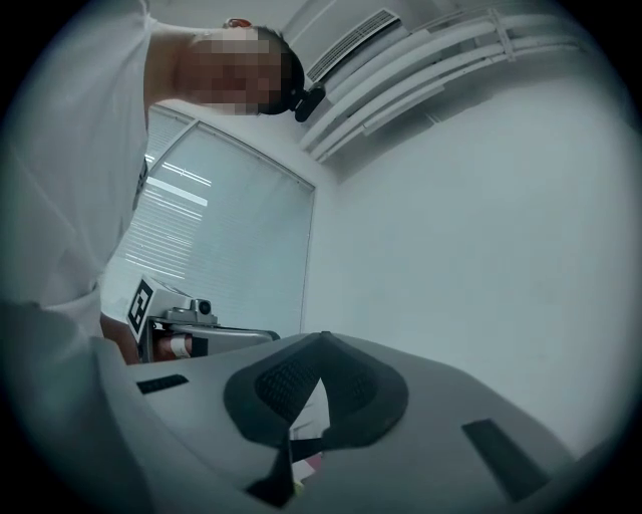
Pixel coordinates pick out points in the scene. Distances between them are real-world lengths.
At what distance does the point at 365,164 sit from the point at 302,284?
1232 mm

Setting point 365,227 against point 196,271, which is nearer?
point 196,271

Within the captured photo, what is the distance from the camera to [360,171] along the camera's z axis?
1313 millimetres

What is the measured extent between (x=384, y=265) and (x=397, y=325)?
13.98 inches

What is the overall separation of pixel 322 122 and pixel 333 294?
4.591 feet

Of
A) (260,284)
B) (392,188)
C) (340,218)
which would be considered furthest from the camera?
(340,218)

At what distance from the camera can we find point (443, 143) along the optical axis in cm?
72.0

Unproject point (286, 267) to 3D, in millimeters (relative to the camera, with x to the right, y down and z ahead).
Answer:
(-221, 72, 923)

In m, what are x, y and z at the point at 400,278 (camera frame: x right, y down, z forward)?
(0.436, 0.125, 0.781)

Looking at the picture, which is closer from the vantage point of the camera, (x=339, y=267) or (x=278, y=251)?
(x=278, y=251)

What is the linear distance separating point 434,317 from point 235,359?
2.664 feet

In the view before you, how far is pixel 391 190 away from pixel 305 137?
2.971ft

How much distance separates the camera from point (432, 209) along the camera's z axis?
729mm

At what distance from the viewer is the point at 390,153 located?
107.8 centimetres

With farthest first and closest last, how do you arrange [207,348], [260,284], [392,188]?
1. [392,188]
2. [260,284]
3. [207,348]

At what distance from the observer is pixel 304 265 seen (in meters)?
1.017

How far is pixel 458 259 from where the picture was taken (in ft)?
1.880

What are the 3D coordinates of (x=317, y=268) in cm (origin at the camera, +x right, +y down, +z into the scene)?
(-3.3, 8.9, 107.1)

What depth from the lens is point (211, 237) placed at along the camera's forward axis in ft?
2.210

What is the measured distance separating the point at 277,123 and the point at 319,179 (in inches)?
27.71

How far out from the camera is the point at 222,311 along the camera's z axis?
2.068 feet

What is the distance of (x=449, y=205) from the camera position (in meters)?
0.656

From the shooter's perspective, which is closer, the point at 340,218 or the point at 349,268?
the point at 349,268
